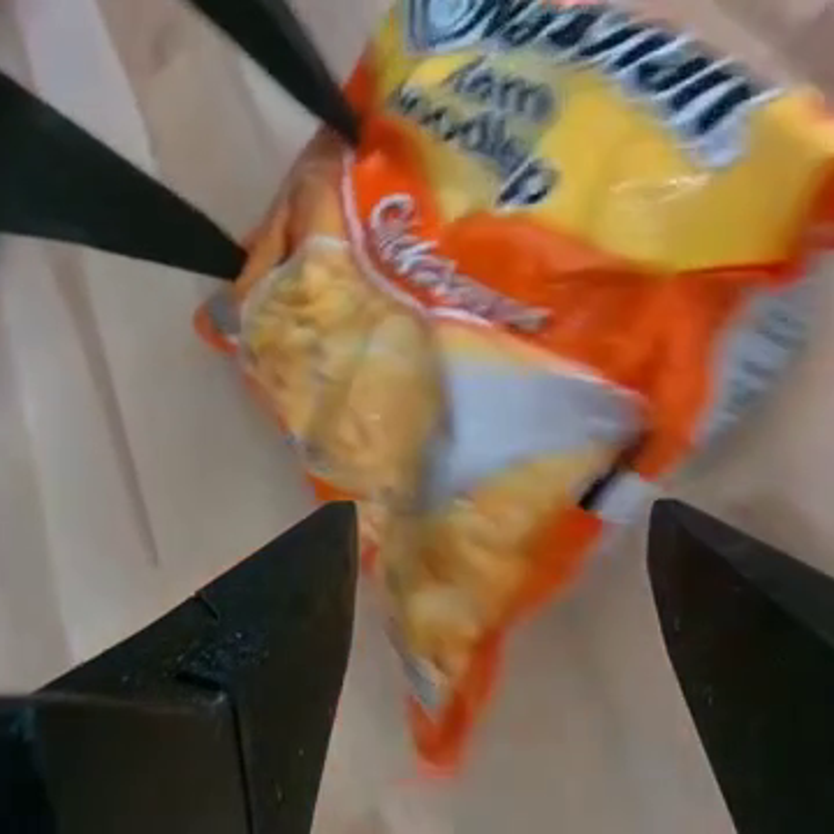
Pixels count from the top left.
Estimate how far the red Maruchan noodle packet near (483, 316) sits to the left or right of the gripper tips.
0.005 meters left.
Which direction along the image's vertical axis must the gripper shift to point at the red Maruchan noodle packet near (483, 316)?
Up.
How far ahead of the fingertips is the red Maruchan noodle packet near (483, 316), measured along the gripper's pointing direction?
0.029 meters.
